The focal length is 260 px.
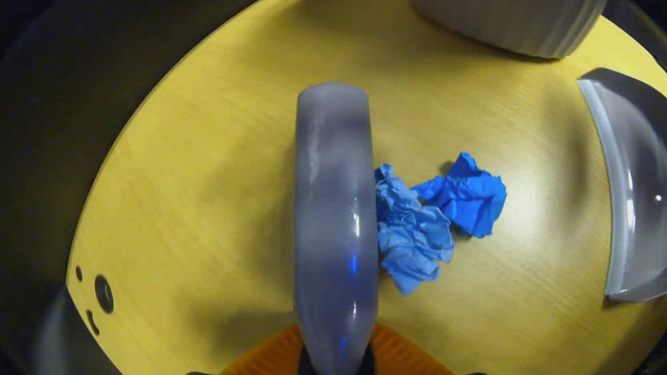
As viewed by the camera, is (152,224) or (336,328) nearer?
(336,328)

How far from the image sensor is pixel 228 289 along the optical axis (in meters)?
0.162

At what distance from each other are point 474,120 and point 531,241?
10.5 cm

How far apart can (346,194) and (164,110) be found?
240 millimetres

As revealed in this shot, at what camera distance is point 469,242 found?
142mm

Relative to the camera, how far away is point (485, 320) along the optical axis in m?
0.125

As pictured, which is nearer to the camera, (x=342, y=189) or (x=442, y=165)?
(x=342, y=189)

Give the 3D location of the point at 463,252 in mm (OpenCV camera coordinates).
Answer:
(81, 45, 141)

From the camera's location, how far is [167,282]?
17.4cm

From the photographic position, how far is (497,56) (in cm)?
17.2

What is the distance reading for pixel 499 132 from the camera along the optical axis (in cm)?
15.6

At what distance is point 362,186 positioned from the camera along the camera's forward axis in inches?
4.56

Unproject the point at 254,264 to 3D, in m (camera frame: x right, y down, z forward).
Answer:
(-0.055, 0.059, 0.163)

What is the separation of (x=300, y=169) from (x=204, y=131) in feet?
0.451

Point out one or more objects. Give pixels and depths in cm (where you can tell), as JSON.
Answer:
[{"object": "grey broom", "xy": [335, 218], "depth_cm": 10.9}, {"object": "dustpan", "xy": [648, 186]}, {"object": "yellow desktop", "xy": [203, 186], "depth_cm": 18.7}]

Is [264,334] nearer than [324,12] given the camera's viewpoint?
Yes

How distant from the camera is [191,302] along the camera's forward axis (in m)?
0.165

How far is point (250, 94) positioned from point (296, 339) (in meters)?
0.209
